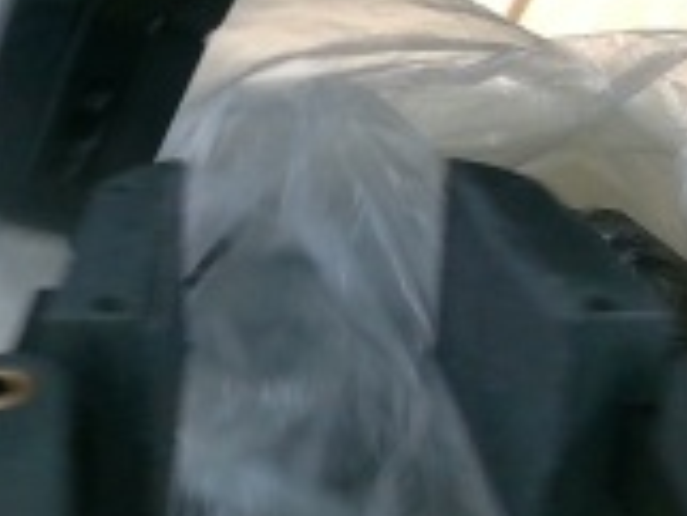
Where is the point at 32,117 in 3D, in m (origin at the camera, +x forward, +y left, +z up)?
(0.113, 0.040, 0.018)

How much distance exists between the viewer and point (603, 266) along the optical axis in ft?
0.286

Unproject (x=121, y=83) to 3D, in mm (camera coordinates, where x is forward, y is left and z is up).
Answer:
(112, 28, 22)

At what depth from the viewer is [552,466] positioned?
8.3 cm

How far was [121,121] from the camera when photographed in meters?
0.117

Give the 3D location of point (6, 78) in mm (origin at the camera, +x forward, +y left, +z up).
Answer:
(109, 42, 22)

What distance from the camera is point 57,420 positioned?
0.216 ft

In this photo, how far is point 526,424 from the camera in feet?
0.284

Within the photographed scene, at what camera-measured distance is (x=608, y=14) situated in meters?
0.412

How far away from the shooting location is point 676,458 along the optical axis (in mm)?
70

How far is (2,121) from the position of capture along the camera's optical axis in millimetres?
113

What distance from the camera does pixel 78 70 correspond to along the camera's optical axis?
10.9cm
